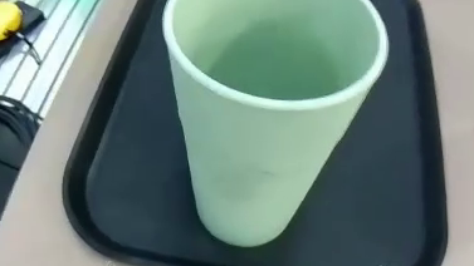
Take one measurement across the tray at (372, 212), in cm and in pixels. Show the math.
True size ≈ 26.1 cm
Opposite edges: (99, 89), (440, 149)
Size in pixels = √((440 - 99)² + (149 - 89)²) = 346 px
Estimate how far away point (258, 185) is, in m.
0.204
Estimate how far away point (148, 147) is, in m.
0.321
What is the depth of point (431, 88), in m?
0.347
